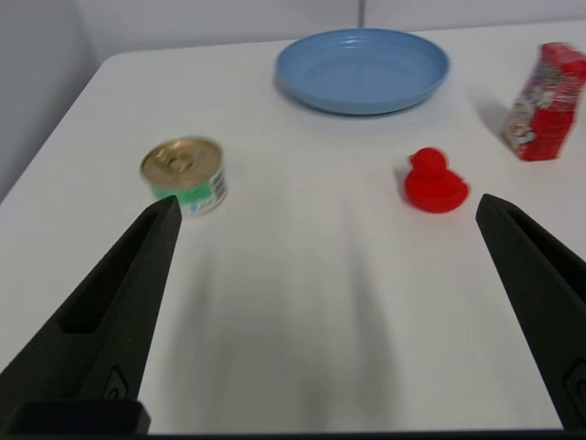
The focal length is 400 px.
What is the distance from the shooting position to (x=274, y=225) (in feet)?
1.021

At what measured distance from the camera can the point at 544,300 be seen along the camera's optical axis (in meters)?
0.086

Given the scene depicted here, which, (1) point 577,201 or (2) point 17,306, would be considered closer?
(2) point 17,306

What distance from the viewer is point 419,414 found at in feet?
0.667

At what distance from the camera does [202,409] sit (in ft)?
0.706

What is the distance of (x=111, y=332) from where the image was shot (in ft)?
0.240

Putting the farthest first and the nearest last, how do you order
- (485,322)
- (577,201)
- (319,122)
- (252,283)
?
(319,122)
(577,201)
(252,283)
(485,322)

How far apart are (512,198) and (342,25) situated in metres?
0.392

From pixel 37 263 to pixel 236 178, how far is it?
17.0 centimetres

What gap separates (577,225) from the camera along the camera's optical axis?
11.28 inches

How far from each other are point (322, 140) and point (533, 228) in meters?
0.306

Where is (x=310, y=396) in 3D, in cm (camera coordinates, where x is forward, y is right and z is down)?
(21.5, 1.0, 9.7)

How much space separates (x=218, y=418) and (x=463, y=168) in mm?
278

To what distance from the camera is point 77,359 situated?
0.068 m

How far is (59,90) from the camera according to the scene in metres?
0.507

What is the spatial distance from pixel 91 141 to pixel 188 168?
0.175 metres

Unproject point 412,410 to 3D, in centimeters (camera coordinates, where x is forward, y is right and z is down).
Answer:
(20.5, 6.4, 10.1)

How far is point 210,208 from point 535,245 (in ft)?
0.870

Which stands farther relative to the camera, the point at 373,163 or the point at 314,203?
the point at 373,163

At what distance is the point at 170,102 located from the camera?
0.472 metres

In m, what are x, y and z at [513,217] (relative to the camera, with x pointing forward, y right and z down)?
(0.104, 0.059, -0.001)

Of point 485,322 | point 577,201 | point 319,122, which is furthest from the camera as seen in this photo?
point 319,122
